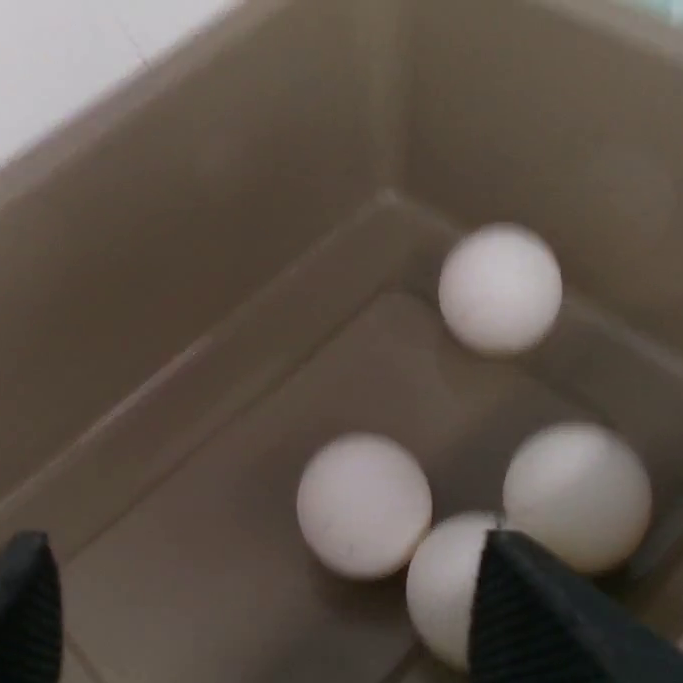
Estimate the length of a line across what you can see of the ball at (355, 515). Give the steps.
Physical size ≈ 4.0 cm
Edge pixels: (326, 565), (398, 444)
Size in the image = sqrt((398 - 326)^2 + (565 - 444)^2) = 141 px
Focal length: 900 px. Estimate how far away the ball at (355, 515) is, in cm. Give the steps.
Depth = focal length * physical size / size in the image = 900 * 4.0 / 141 = 25.5 cm
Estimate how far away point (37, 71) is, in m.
0.277
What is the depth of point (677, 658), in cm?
8.5
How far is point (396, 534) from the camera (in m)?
0.234
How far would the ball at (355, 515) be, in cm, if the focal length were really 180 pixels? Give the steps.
Depth = focal length * physical size / size in the image = 180 * 4.0 / 141 = 5.1 cm
